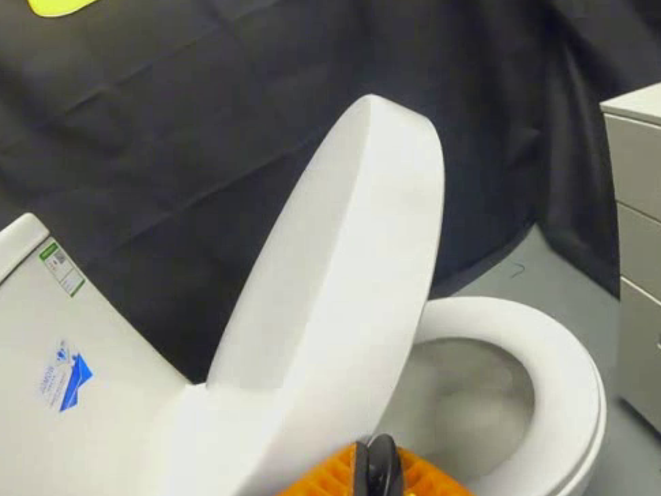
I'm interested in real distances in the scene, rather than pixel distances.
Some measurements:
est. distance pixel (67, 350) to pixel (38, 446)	4.9 in
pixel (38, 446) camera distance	11.1 in
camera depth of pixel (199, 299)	44.4 in
